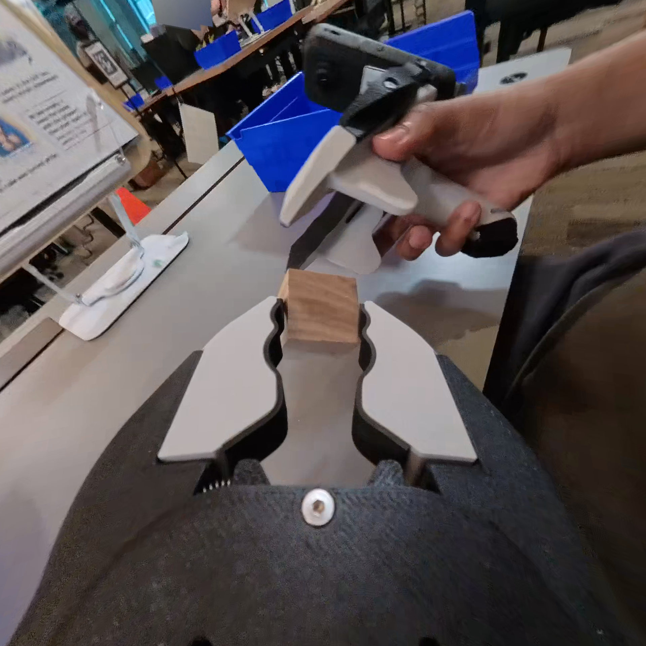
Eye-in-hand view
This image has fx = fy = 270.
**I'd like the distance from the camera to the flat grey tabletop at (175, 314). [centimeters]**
35.8 cm

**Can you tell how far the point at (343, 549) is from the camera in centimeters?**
4.5 cm

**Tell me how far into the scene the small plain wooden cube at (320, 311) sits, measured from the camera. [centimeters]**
13.4 cm

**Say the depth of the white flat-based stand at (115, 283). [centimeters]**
45.2 cm

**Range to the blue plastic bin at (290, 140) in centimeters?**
36.0 cm

